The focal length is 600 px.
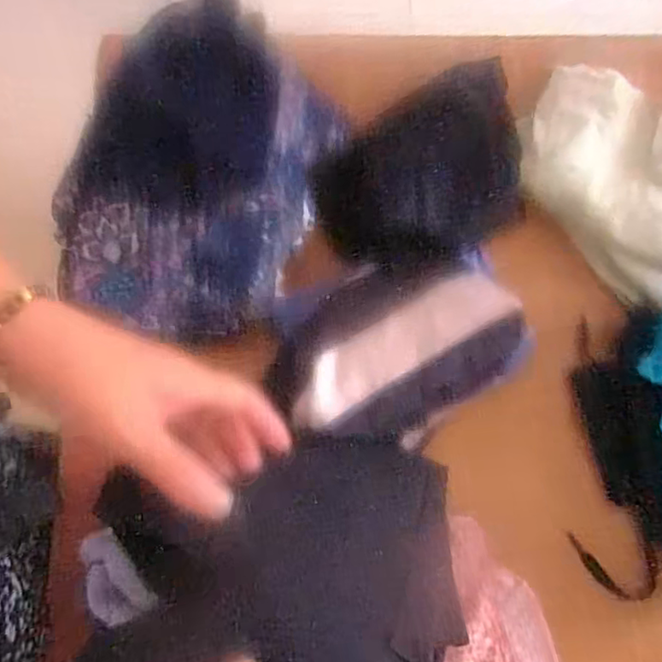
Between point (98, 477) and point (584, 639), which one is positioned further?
point (584, 639)

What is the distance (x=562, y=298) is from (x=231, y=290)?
0.38 meters

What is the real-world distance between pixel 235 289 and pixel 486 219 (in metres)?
0.31

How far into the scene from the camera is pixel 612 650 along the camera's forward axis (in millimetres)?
578

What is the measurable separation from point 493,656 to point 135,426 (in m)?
0.50

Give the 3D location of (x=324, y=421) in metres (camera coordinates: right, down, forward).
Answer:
(-0.007, 0.090, 0.587)

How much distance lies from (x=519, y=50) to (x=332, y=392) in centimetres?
55.6

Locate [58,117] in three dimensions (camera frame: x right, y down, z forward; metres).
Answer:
(-0.781, -0.607, 1.748)

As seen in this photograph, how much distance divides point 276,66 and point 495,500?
0.51 meters

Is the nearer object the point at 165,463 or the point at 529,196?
the point at 165,463

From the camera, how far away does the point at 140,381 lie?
26.8 centimetres

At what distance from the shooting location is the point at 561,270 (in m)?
0.71

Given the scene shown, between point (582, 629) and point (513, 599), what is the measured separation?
6.8 cm

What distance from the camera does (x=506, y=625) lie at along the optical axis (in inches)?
23.80

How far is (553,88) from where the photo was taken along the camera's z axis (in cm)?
78.4

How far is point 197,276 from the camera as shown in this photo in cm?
61.0

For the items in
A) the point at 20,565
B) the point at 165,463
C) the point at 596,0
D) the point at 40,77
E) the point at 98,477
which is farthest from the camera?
the point at 40,77

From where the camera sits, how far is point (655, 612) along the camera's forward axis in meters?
0.59

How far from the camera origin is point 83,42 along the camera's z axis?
1731 mm

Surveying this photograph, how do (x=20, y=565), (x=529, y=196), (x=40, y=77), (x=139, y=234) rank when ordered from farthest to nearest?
(x=40, y=77), (x=529, y=196), (x=139, y=234), (x=20, y=565)

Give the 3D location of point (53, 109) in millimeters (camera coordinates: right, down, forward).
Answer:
(-797, -630, 1751)

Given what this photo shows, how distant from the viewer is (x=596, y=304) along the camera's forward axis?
70.0 centimetres

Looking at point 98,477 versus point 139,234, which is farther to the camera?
point 139,234
